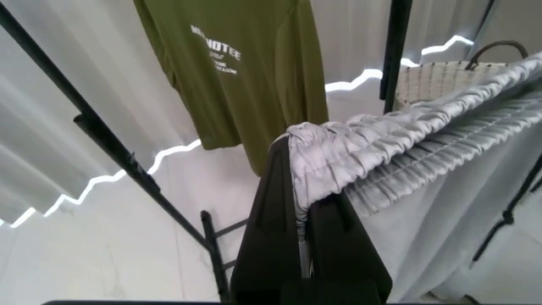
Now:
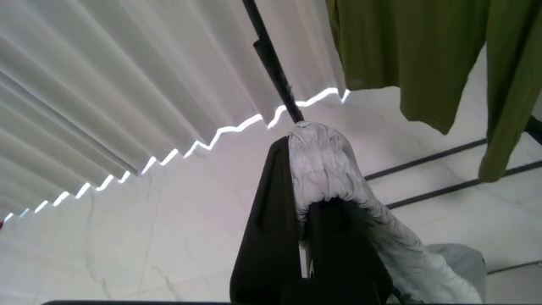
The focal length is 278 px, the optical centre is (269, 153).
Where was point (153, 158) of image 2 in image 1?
[1, 220]
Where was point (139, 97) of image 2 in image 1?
out of view
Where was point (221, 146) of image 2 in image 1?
[93, 199]
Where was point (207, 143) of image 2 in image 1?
[76, 197]
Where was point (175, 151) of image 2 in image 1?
[32, 210]
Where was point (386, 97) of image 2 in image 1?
hidden
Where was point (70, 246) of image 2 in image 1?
out of view
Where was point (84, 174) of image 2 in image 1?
out of view
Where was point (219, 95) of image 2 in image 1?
[86, 144]
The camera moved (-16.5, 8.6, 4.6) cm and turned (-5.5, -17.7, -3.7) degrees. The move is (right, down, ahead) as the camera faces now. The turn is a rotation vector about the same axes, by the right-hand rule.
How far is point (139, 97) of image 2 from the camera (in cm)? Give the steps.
Match in image 1: out of view, so can't triangulate
Estimated depth ≈ 136.4 cm
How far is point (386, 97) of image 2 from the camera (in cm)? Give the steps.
Match in image 1: hidden, so can't triangulate
Estimated depth ≈ 131.9 cm
